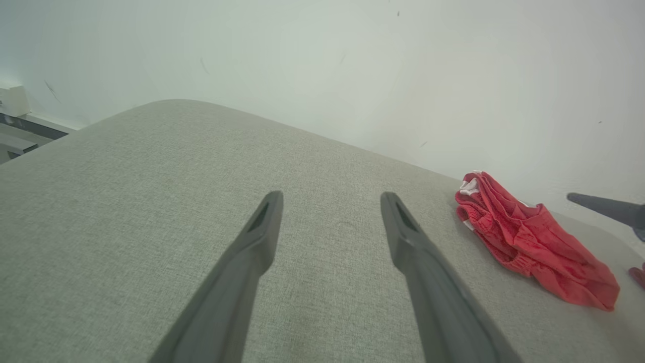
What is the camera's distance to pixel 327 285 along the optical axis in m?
0.208

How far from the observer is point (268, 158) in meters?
0.338

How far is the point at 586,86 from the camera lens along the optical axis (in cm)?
53.2

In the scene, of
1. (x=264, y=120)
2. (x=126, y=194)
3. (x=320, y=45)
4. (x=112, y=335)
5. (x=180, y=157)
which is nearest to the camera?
(x=112, y=335)

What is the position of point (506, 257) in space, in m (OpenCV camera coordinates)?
(0.204, 0.075, 0.267)

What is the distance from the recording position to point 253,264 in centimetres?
7.5

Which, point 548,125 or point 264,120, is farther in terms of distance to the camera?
point 548,125

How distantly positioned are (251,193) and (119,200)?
122 mm

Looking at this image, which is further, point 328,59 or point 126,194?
point 328,59

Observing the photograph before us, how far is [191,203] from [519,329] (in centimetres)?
33.7

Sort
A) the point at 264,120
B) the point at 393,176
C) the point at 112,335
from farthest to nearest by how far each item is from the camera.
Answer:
the point at 264,120
the point at 393,176
the point at 112,335

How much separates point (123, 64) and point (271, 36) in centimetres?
41.0

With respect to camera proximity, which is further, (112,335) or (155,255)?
(155,255)

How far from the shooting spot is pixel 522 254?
24.8 cm

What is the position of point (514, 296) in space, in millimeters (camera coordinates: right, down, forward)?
(200, 111, 249)

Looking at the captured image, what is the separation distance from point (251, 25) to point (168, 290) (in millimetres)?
581

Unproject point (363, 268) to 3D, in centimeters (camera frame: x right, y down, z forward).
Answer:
(3.7, 7.3, 22.9)

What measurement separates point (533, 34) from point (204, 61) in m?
0.748

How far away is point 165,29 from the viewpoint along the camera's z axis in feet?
1.834

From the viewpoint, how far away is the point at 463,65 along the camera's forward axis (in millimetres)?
545

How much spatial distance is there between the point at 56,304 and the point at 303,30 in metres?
0.600

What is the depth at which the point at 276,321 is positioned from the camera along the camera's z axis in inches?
6.98

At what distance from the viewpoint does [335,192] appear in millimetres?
309
